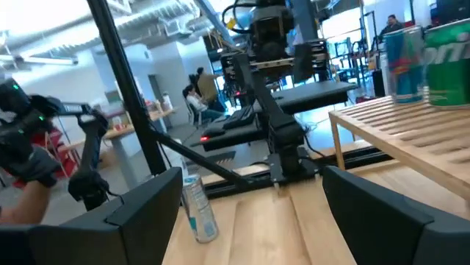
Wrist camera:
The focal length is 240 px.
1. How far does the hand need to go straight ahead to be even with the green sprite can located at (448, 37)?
260 mm
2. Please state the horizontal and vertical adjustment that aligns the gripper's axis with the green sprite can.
289 mm to the right; 65 mm up
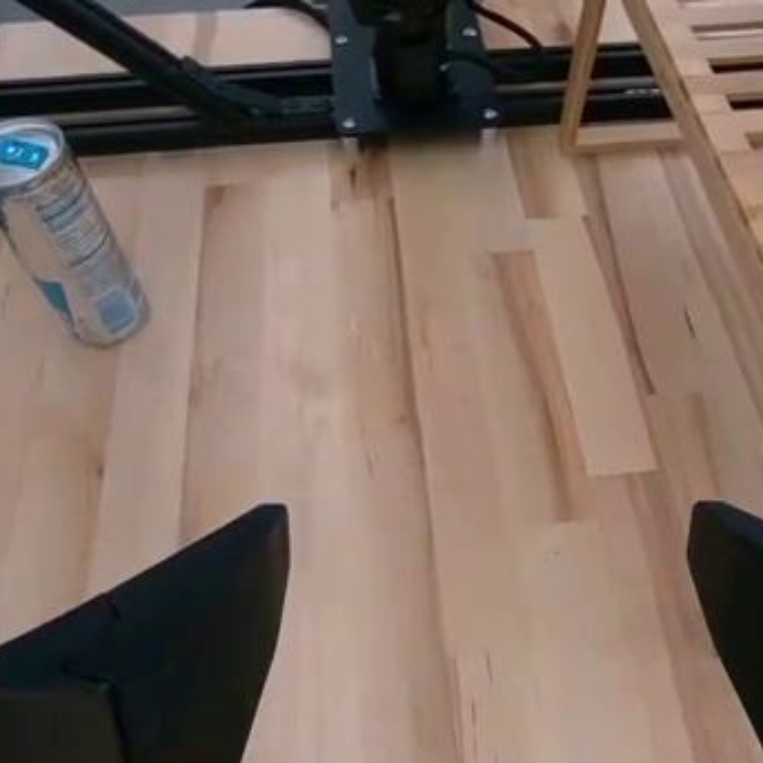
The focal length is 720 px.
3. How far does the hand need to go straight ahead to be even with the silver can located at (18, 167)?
271 mm
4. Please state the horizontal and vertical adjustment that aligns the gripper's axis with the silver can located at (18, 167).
211 mm to the left; 41 mm up
